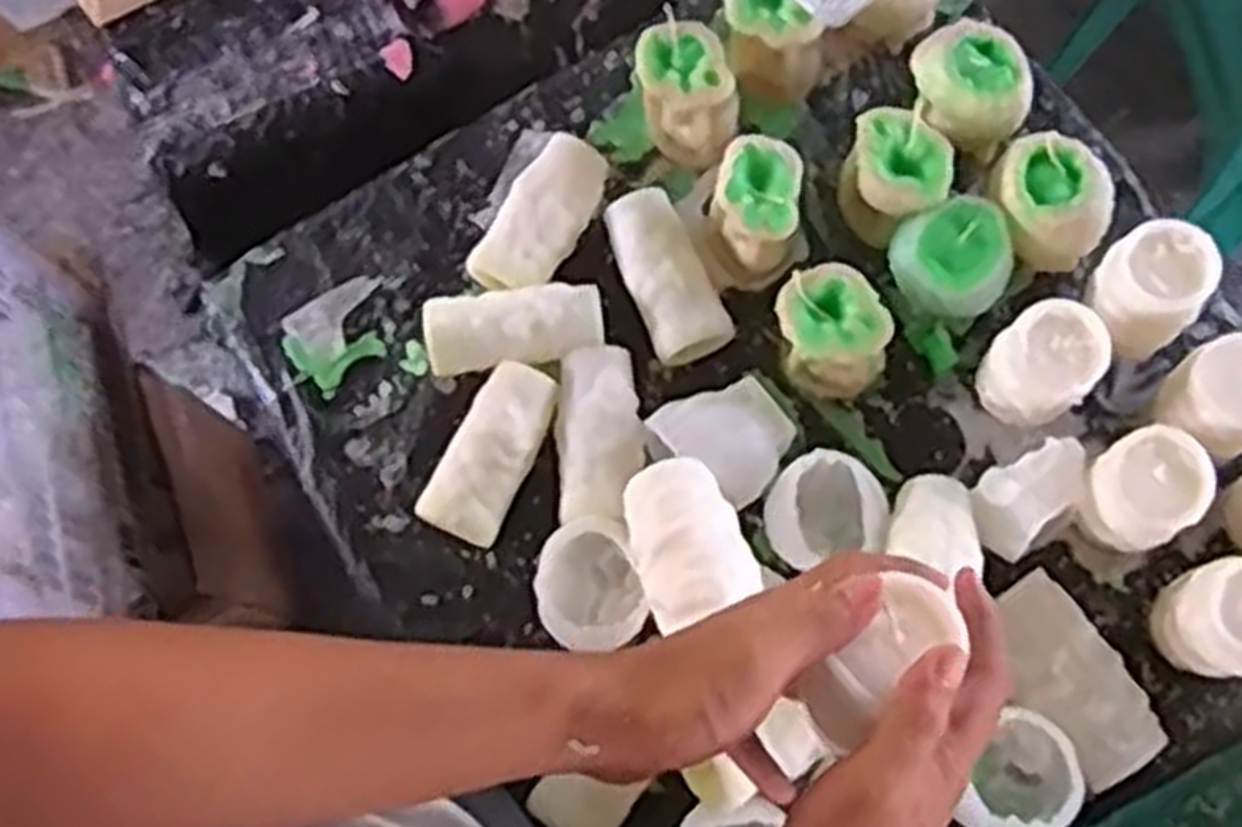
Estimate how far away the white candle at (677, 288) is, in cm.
81.6
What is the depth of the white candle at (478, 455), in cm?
78.4
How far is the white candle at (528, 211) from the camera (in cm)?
83.3
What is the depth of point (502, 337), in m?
0.781
